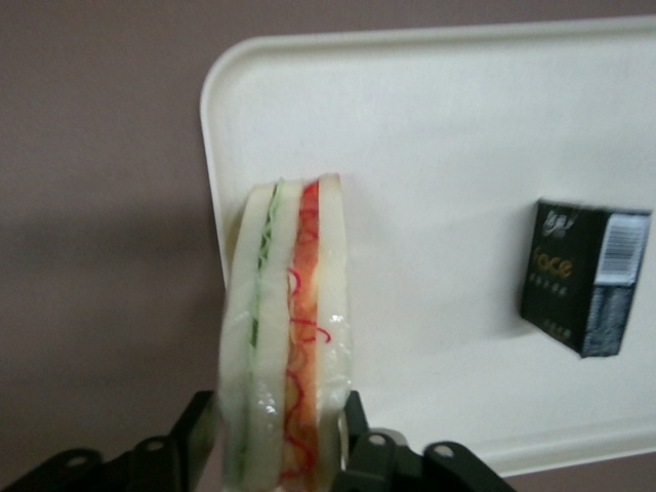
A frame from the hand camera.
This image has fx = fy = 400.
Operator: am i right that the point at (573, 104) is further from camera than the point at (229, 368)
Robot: Yes.
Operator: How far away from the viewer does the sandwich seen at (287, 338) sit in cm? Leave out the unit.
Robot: 13.8
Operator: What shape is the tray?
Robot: Rectangular with rounded corners
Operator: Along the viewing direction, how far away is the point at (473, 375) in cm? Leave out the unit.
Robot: 24.8
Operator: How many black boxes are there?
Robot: One black box
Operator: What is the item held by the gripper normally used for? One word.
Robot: Eating
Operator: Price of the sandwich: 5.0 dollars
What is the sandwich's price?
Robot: 5.0 dollars
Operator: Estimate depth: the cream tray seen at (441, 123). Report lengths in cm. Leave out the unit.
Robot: 21.5
